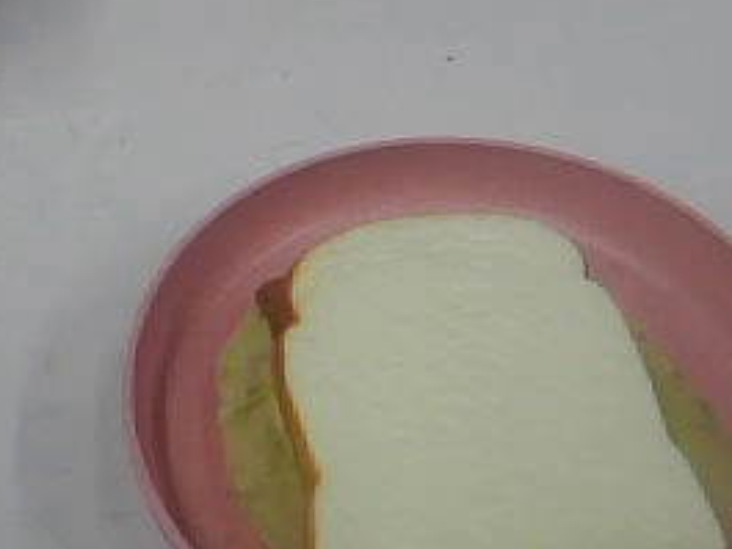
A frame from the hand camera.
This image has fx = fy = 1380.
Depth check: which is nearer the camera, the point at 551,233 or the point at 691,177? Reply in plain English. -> Of the point at 551,233 and the point at 691,177, the shallower in depth is the point at 551,233.
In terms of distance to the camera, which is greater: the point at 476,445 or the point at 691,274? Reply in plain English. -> Between the point at 476,445 and the point at 691,274, the object deeper in the scene is the point at 691,274.
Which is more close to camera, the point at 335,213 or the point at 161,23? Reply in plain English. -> Of the point at 335,213 and the point at 161,23, the lower depth value goes to the point at 335,213.
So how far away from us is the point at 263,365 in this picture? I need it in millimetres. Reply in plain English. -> In this image, the depth of the point at 263,365 is roughly 415 mm.
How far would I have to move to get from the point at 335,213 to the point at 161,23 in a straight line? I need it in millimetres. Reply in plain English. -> The vector from the point at 335,213 to the point at 161,23 has a length of 150 mm.
